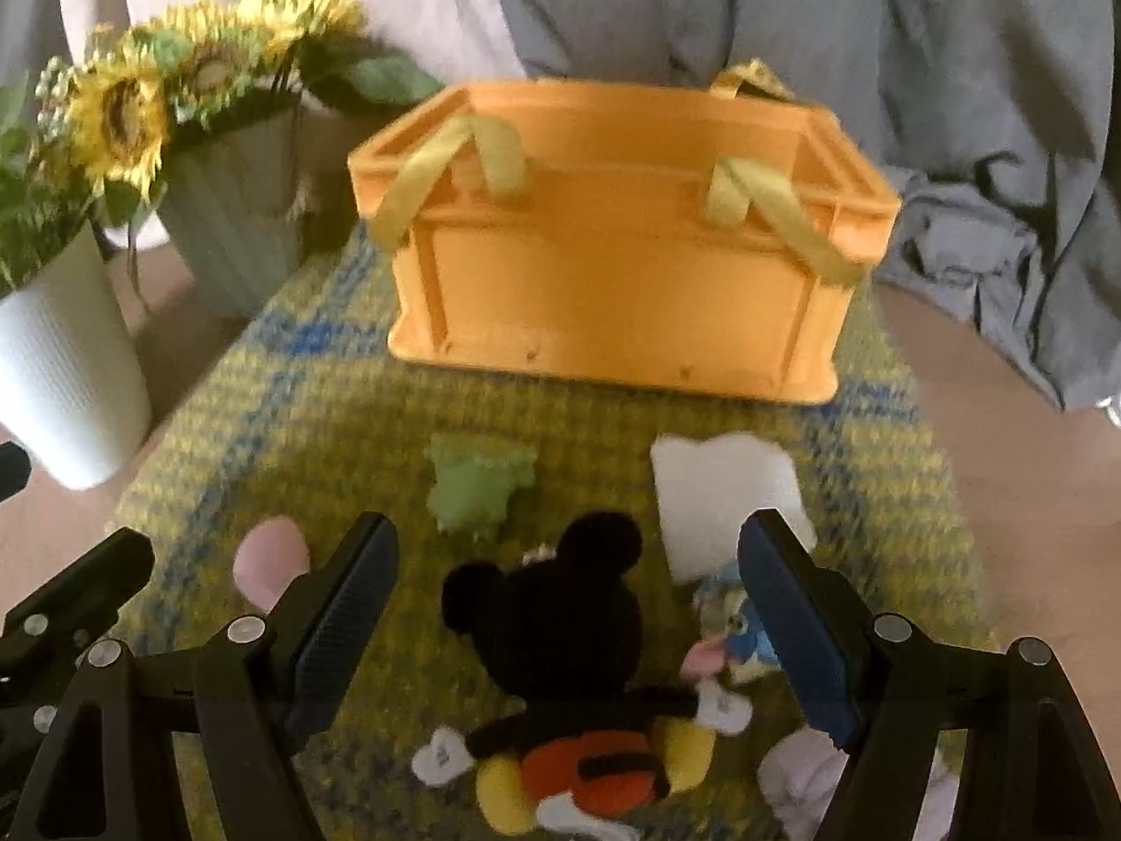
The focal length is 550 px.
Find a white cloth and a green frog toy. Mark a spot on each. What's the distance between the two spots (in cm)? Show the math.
White cloth: pixel (723, 495), depth ≈ 26.0 cm
Green frog toy: pixel (476, 480), depth ≈ 24.6 cm
Offset across the image ≈ 12.0 cm
Depth offset = 26.0 - 24.6 = 1.4 cm
Straight-line distance = √(offset across the image² + depth offset²) = √(12.0² + 1.4²) = 12.1 cm
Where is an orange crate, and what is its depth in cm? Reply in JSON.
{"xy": [630, 272], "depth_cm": 28.3}
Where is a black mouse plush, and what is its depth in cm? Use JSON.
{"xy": [569, 655], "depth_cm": 17.0}
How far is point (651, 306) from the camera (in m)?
0.298
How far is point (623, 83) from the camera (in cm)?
39.3
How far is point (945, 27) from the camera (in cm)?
28.8
